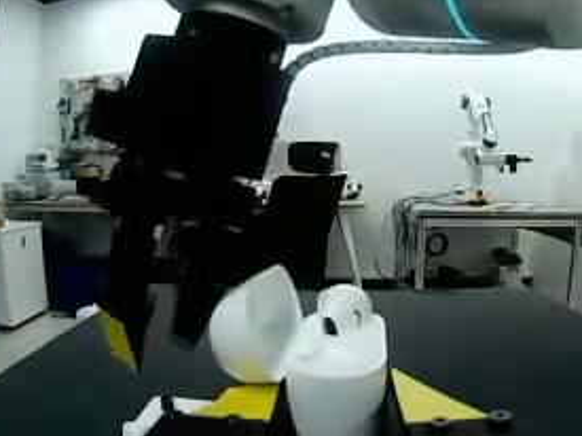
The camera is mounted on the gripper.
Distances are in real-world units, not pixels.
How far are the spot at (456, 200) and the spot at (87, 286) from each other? 8 feet
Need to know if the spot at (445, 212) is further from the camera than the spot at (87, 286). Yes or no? No
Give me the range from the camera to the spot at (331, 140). 10 feet
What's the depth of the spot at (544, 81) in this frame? 9 feet
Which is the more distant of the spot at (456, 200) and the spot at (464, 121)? The spot at (464, 121)
